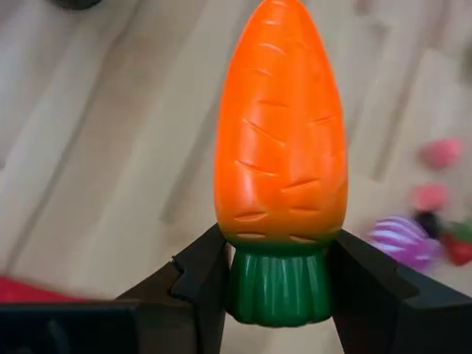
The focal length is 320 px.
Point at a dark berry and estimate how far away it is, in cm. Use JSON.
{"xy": [426, 217], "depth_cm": 29.1}
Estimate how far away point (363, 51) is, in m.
0.32
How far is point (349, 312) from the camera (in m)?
0.08
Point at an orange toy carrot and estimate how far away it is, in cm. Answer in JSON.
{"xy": [282, 141], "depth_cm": 7.8}
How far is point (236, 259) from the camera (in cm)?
8.6
